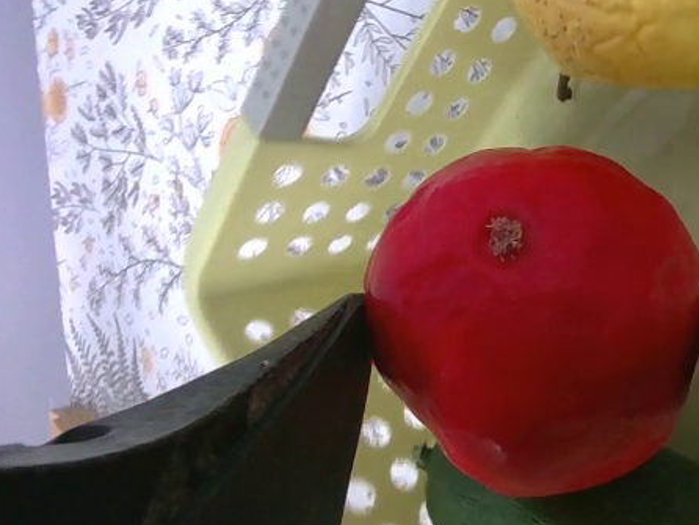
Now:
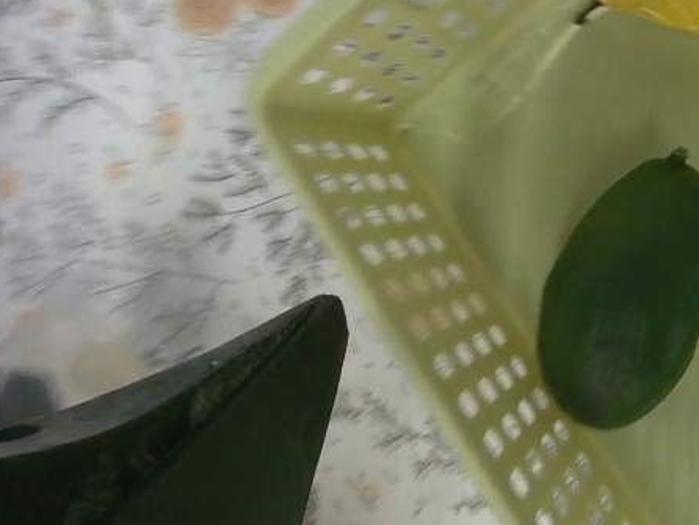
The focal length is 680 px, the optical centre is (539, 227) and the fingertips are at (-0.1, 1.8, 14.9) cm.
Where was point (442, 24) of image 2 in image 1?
[392, 150]
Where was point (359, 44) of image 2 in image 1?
[287, 204]
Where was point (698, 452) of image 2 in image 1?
out of view
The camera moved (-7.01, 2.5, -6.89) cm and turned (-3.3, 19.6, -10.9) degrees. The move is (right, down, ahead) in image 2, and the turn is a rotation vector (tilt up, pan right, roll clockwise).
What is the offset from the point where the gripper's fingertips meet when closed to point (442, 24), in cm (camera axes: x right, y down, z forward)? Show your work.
In image 1: (392, 150)
Lens distortion: small
Without the rotation = (392, 150) rotated by (3.3, -19.6, 10.9) degrees = (141, 40)
Parallax in x = 141 − 442 = -301 px
Pixels from centre = 141 − 539 = -398 px
Depth = (focal length × move right − pixels from centre × move ahead) / parallax = (680 × (-7.01) − (-398) × (-6.89)) / (-301) = (-4766.8 − 2742.22) / (-301) = -7509.02 / (-301) = 24.9 cm
Right of the camera = (x − centre x) × depth / focal length = (442 − 539) × 24.9 / 680 = -3.6 cm
Down from the camera = (y − centre y) × depth / focal length = (24 − 227) × 24.9 / 680 = -7.4 cm
From the fingertips = (right, down, depth) − fingertips = (-3.6, -7.4, 24.9) − (-0.1, 1.8, 14.9) = (-3.5, -9.2, 10.0) cm
Between the fingers? no
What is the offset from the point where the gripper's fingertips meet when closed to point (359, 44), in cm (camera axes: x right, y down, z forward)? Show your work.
In image 1: (287, 204)
Lens distortion: small
Without the rotation = (287, 204) rotated by (3.3, -19.6, 10.9) degrees = (-15, 71)
Parallax in x = -15 − 359 = -374 px
Pixels from centre = -15 − 539 = -554 px
Depth = (focal length × move right − pixels from centre × move ahead) / parallax = (680 × (-7.01) − (-554) × (-6.89)) / (-374) = (-4766.8 − 3817.06) / (-374) = -8583.86 / (-374) = 23.0 cm
Right of the camera = (x − centre x) × depth / focal length = (359 − 539) × 23.0 / 680 = -6.1 cm
Down from the camera = (y − centre y) × depth / focal length = (44 − 227) × 23.0 / 680 = -6.2 cm
From the fingertips = (right, down, depth) − fingertips = (-6.1, -6.2, 23.0) − (-0.1, 1.8, 14.9) = (-6.0, -8.0, 8.1) cm
Between the fingers? no
